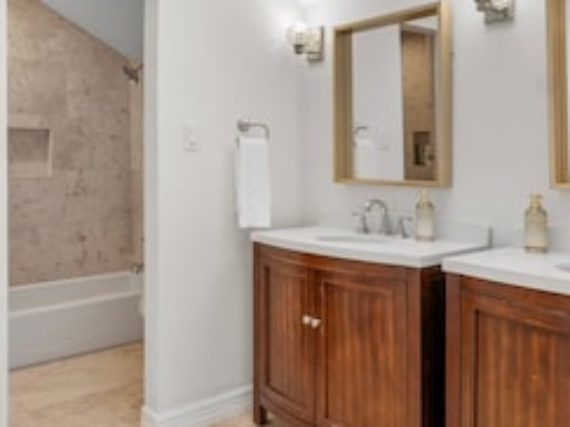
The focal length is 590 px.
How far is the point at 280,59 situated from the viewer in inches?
110

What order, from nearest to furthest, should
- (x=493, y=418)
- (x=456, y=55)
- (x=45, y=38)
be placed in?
(x=493, y=418) < (x=456, y=55) < (x=45, y=38)

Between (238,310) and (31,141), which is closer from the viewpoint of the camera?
(238,310)

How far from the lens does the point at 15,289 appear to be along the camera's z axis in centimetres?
347

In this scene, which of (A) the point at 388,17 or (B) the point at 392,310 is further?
(A) the point at 388,17

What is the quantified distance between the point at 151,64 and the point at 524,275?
164 centimetres

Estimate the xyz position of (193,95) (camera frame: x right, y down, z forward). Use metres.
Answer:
(-0.39, -0.52, 2.47)

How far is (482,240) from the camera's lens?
2.22m

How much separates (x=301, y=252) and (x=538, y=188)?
876 millimetres

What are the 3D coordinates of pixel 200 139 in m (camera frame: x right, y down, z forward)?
(-0.37, -0.33, 2.52)

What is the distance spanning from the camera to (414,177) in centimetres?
245

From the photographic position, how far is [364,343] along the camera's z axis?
2084mm

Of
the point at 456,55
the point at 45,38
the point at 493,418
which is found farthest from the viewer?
the point at 45,38

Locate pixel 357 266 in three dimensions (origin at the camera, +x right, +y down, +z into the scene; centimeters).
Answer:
(25, 17, 207)

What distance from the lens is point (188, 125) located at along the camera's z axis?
247 centimetres

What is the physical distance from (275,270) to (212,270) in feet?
1.12

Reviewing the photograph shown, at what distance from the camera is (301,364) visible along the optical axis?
7.68ft

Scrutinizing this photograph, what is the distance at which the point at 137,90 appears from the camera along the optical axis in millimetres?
4023

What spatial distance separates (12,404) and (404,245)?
196 cm

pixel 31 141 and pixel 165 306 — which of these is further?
pixel 31 141

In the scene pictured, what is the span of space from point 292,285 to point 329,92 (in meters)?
0.95

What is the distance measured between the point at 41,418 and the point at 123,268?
4.85 feet

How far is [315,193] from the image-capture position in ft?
9.49
